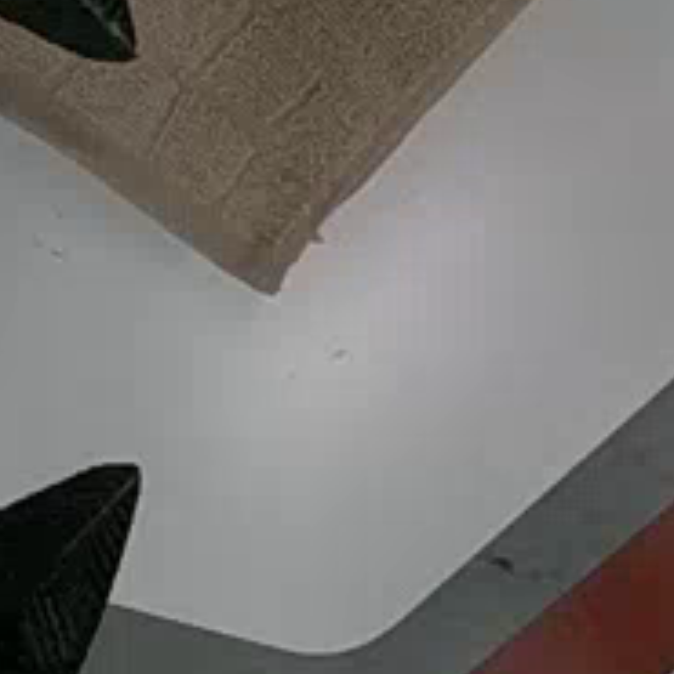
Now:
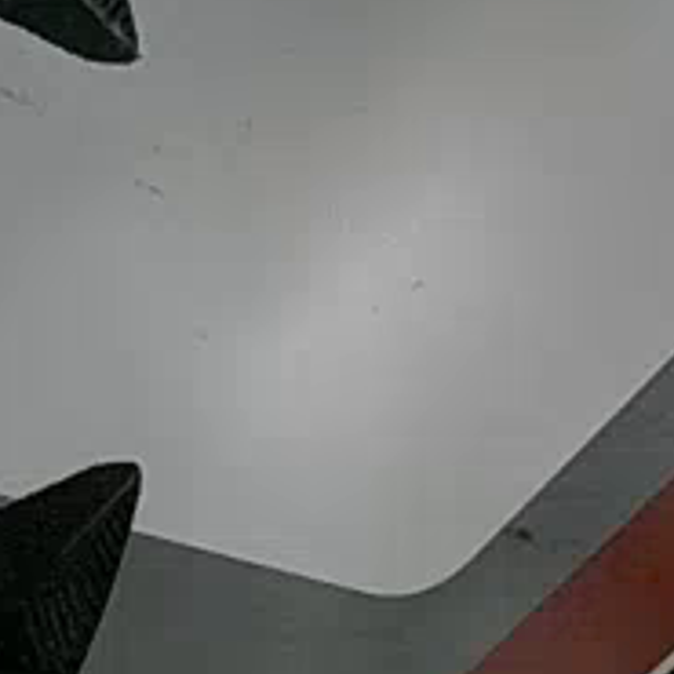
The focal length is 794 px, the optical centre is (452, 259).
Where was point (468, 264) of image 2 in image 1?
[393, 334]
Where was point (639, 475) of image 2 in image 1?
[623, 510]
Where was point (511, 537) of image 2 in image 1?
[488, 564]
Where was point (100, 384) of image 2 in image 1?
[0, 439]
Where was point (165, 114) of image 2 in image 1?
[67, 179]
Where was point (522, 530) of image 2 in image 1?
[499, 558]
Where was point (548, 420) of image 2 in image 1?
[481, 489]
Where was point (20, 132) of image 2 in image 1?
out of view
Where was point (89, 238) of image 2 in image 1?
out of view
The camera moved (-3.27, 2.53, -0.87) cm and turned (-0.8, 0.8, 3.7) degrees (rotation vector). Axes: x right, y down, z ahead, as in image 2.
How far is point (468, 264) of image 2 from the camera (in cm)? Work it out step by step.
Match in image 1: (393, 334)
Lens distortion: small
Corrected for the turn = (393, 334) rotated by (0.8, -0.8, -3.7) degrees = (387, 327)
Shift in x = 387 - 468 = -81 px
Pixels from centre = 387 - 452 = -65 px
Depth = (focal length × move right - pixels from centre × move ahead) / shift = (794 × (-3.27) - (-65) × (-0.87)) / (-81) = (-2596.38 - 56.55) / (-81) = -2652.93 / (-81) = 32.8 cm
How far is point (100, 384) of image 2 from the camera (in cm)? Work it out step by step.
Match in image 1: (0, 439)
Lens distortion: small
Corrected for the turn = (0, 439) rotated by (0.8, -0.8, -3.7) degrees = (-1, 458)
Shift in x = -1 - 100 = -101 px
Pixels from centre = -1 - 452 = -453 px
Depth = (focal length × move right - pixels from centre × move ahead) / shift = (794 × (-3.27) - (-453) × (-0.87)) / (-101) = (-2596.38 - 394.11) / (-101) = -2990.49 / (-101) = 29.6 cm
